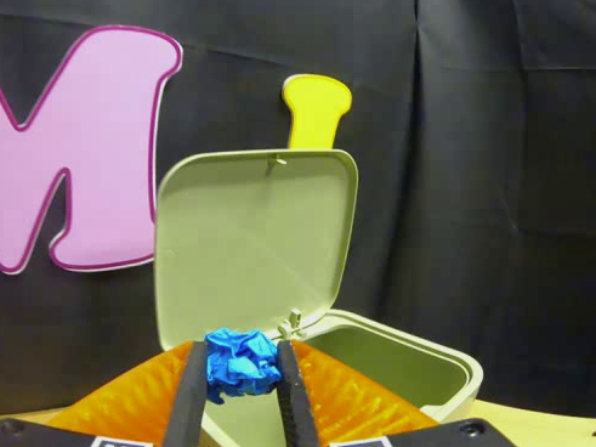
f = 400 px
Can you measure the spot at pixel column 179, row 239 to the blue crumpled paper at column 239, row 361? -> 134 millimeters.
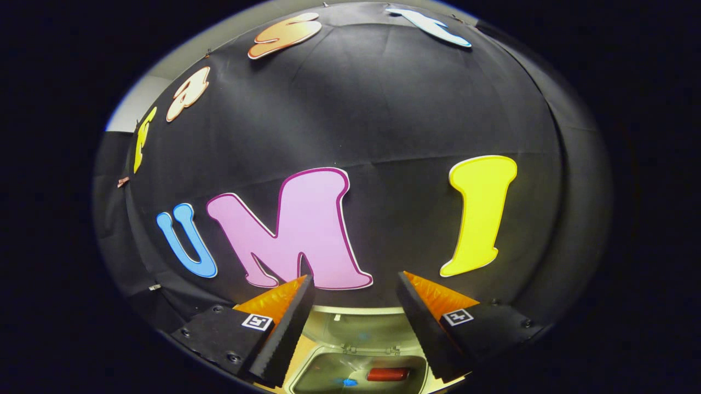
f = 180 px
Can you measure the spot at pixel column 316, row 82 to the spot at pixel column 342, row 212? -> 261 millimeters.
